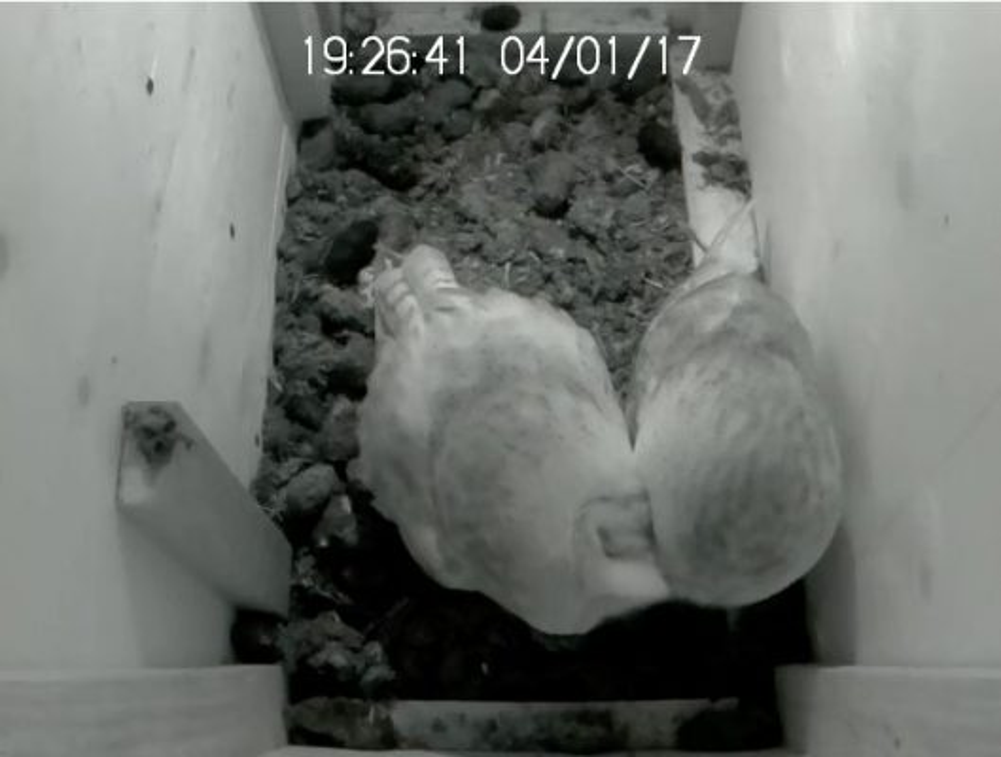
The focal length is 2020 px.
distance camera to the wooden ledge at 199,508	1.49 meters
